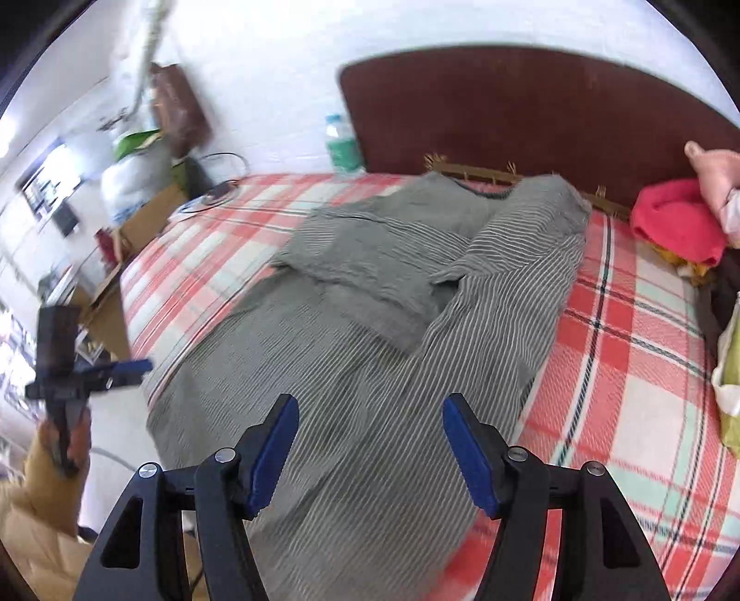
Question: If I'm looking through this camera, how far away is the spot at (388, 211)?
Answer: Looks like 418 mm.

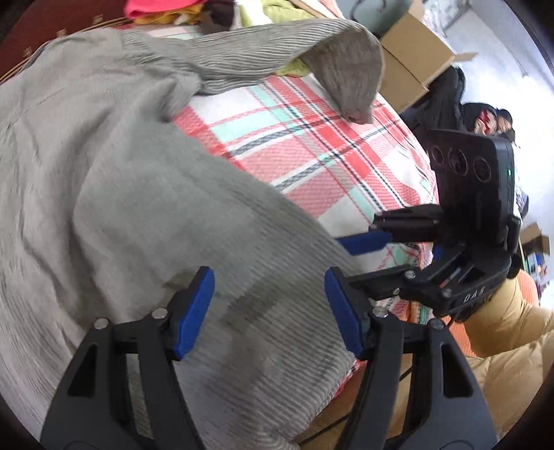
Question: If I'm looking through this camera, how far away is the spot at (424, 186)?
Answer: Looks like 324 mm.

